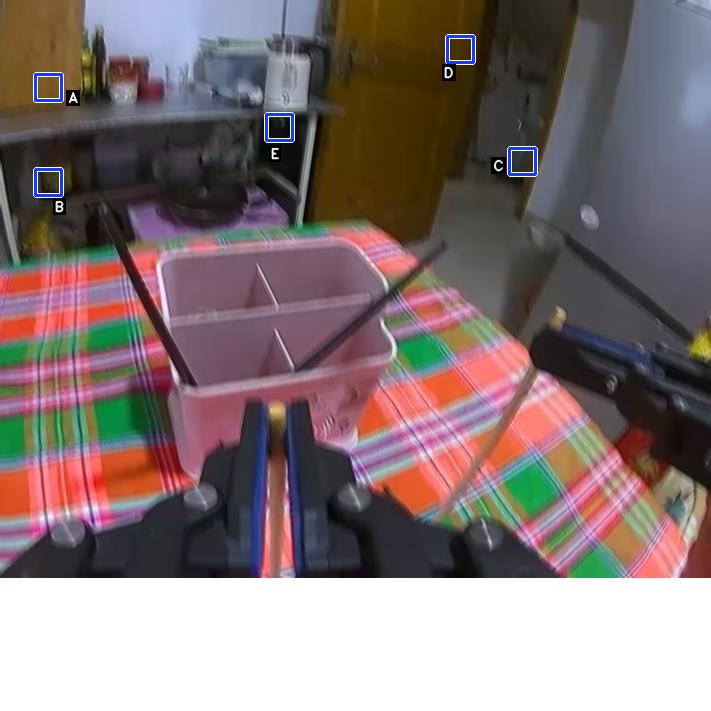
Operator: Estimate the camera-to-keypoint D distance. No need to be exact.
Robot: 1.7 metres
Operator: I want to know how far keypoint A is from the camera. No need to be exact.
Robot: 1.0 metres
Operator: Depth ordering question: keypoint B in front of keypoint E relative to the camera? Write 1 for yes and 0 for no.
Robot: 1
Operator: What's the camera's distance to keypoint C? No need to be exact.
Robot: 3.8 metres
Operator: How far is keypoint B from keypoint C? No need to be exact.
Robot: 3.9 metres
